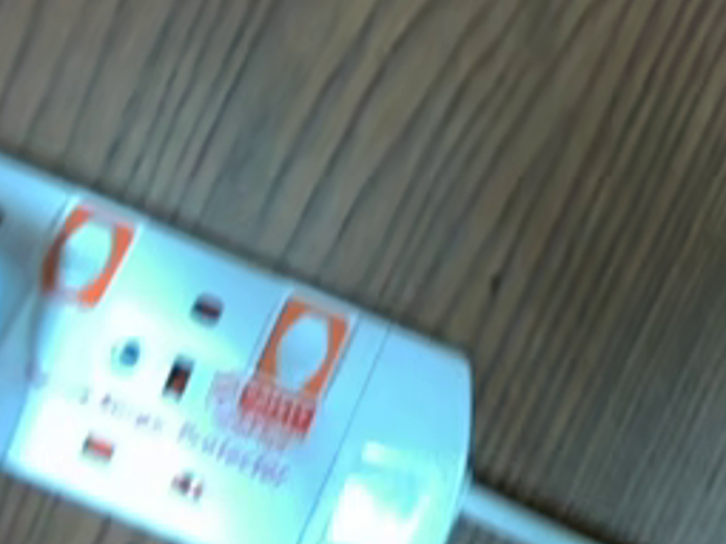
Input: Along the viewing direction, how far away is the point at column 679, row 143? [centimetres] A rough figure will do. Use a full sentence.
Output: The point at column 679, row 143 sits 23 centimetres from the camera.
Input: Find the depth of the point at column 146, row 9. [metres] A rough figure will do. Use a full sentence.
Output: Measured from the camera, the point at column 146, row 9 is 0.24 metres away.
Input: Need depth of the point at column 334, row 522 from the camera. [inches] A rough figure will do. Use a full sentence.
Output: Relative to the camera, the point at column 334, row 522 sits at a depth of 8 inches.
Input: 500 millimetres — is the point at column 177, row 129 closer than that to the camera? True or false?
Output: true
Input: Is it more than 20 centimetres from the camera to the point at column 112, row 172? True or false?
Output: true
